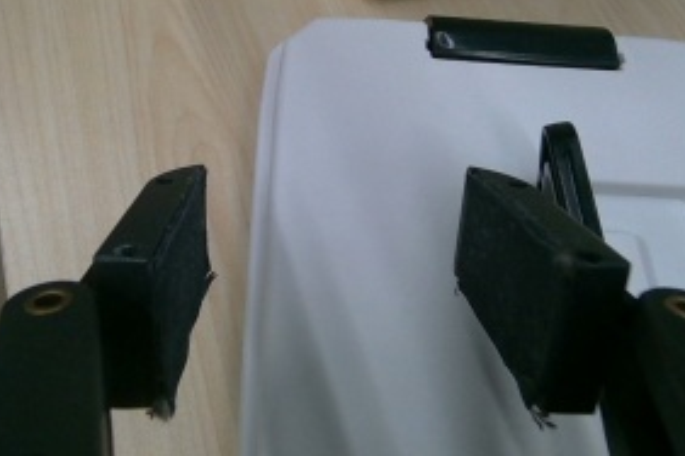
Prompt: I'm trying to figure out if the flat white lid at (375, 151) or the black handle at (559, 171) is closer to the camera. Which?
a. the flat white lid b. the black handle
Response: b

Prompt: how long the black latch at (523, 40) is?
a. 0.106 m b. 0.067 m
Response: b

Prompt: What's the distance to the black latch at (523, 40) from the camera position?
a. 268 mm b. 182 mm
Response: b

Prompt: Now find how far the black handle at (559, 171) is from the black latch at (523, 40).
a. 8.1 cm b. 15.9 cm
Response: a

